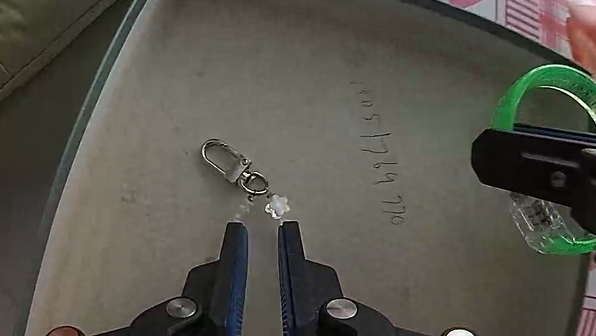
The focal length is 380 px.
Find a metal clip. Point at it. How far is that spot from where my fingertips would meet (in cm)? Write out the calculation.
Where the fingertips would meet: at (263, 234), depth: about 13.1 cm
Metal clip: at (254, 182), depth: about 15.0 cm
Forward = object depth - fingertip depth = 15.0 - 13.1 = 1.9 cm
Right of the fingertips: about -0.3 cm
Down from the fingertips: about -1.6 cm
Distance = sqrt(forward^2 + right^2 + down^2) = sqrt(1.9^2 + (-0.3)^2 + (-1.6)^2) = 2.5 cm
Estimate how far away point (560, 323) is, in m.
0.11
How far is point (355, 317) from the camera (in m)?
0.07
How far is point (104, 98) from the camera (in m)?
0.14
